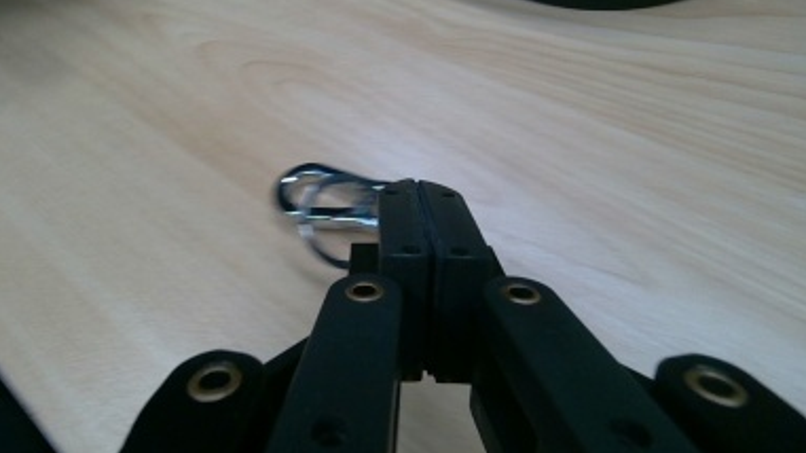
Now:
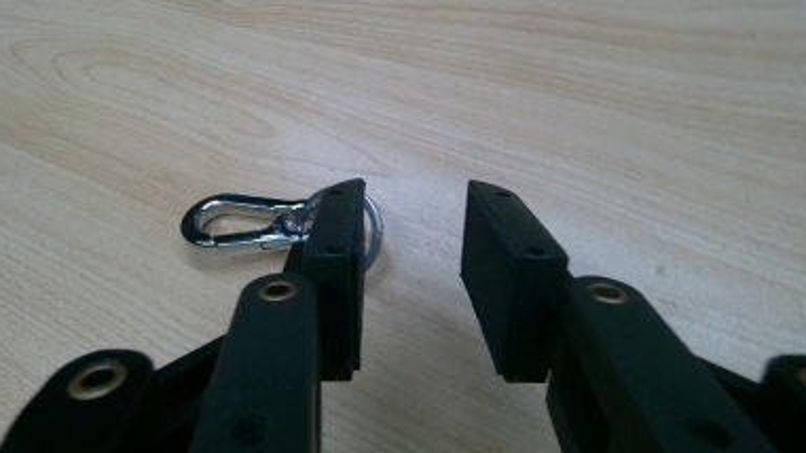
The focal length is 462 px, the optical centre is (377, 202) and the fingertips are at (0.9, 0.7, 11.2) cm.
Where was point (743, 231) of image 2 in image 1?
out of view
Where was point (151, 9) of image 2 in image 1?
[348, 26]
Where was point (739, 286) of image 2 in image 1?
out of view
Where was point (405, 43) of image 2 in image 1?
[653, 114]
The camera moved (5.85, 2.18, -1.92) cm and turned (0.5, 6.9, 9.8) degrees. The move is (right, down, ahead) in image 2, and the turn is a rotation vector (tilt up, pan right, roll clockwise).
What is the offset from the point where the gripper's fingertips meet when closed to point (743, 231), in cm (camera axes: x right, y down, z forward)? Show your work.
In image 1: out of view, so can't triangulate
Depth ≈ 13.1 cm
Right of the camera = (x - centre x) · depth / focal length = (743 - 377) · 13.1 / 462 = 10.4 cm
Down from the camera = (y - centre y) · depth / focal length = (231 - 202) · 13.1 / 462 = 0.8 cm
From the fingertips = (right, down, depth) - fingertips = (10.4, 0.8, 13.1) - (0.9, 0.7, 11.2) = (9.5, 0.1, 1.9) cm
Is that point where the fingertips would close? no
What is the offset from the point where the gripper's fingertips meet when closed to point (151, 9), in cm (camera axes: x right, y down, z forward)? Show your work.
In image 1: (348, 26)
Lens distortion: small
With the camera's turn undone = (348, 26) rotated by (-0.5, -6.9, -9.8) degrees = (262, 40)
Disparity in x = 262 - 151 = 111 px
Pixels from centre = 262 - 377 = -115 px
Depth = (focal length · move right - pixels from centre · move ahead) / disparity = (462 · 5.85 - (-115) · (-1.92)) / 111 = (2702.7 - 220.8) / 111 = 2481.9 / 111 = 22.4 cm
Right of the camera ≈ -11.1 cm
Down from the camera ≈ -9.4 cm
From the fingertips = (right, down, depth) - fingertips = (-11.1, -9.4, 22.4) - (0.9, 0.7, 11.2) = (-12.0, -10.1, 11.2) cm
Is that point where the fingertips would close? no
